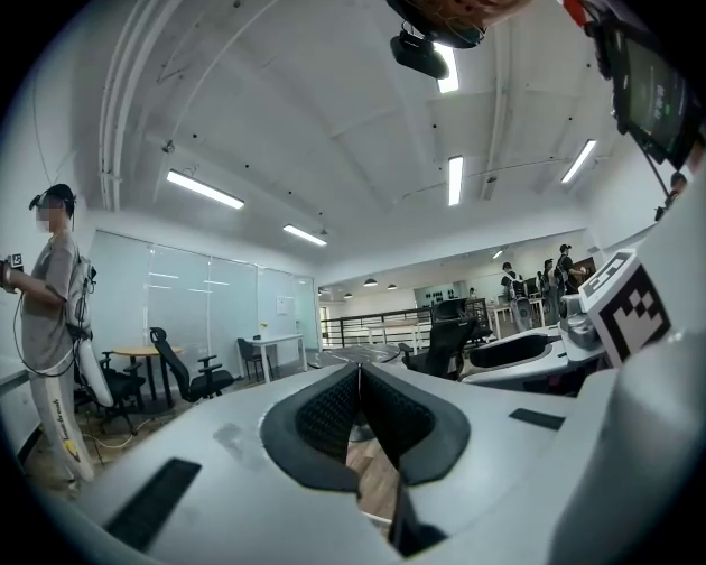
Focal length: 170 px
Query: depth of point (x=321, y=192)
Answer in metres. Round it.
Result: 3.4 meters
Query: How far into the scene is point (x=398, y=242), counting from the camera? Answer in metres. Round it.
Result: 4.3 meters
Query: please estimate depth for point (x=323, y=196)
Answer in metres. Round it.
Result: 3.5 meters
Query: Tell me the distance from the viewpoint to point (x=221, y=155). Answer in metres. Round it.
Result: 2.0 meters
Query: What's the depth to point (x=474, y=167)? Answer in metres. Round it.
Result: 2.5 meters
Query: Guess how far point (x=453, y=313) is from the lens. Answer in metres. Round it.
Result: 1.2 meters
